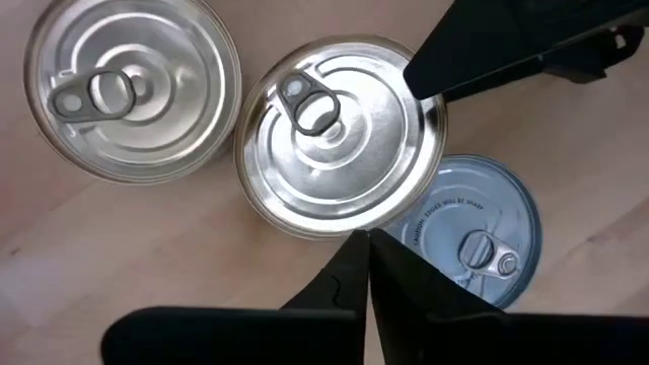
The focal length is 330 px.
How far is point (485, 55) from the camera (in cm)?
10.0
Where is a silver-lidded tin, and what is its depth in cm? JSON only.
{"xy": [470, 228], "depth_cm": 17.2}
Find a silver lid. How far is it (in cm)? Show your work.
Position in the image: (134, 69)
Edge pixels: (27, 91), (240, 91)
Size in the image = 240 - 27 = 213 px
Real size ≈ 8.1 cm
Depth = focal length · real size / size in the image = 330 · 8.1 / 213 = 12.5 cm
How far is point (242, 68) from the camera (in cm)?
17.4
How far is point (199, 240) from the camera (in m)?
0.18
